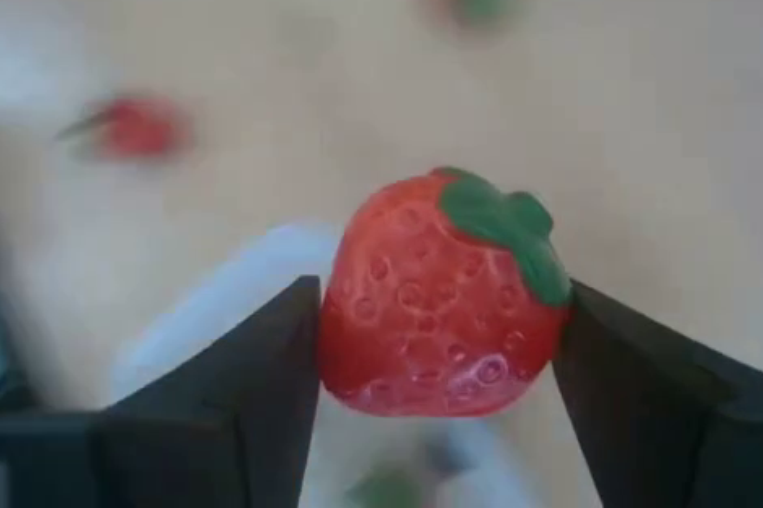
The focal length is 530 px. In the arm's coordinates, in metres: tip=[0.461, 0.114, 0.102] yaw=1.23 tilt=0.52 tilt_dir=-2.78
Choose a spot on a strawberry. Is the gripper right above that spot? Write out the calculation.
Strawberry: pixel (437, 314)
Going straight down, the gripper lands at: (452, 305)
Gap right in the image ~ 0.006 m (measured in the arm's xy plane; from this camera angle, the point appears left of the landing spot)
Gap up in the image ~ 0.002 m
Image right, in the arm's axes = (cos(yaw), sin(yaw)) = (cos(1.23), sin(1.23)) = (0.334, 0.942)
Image up, in the arm's axes = (-sin(yaw), cos(yaw)) = (-0.942, 0.334)
Move = gap right * image right + gap up * image up = 0.006 * (0.334, 0.942) + 0.002 * (-0.942, 0.334) = (0.000, 0.006) m
New position = tip + move = (0.461, 0.114) + (0.000, 0.006) = (0.461, 0.120) m
Length of the move = sqrt(0.000**2 + 0.006**2) = 0.006 m
Lined up (within 0.02 m)? 0.006 < 0.02, so yes
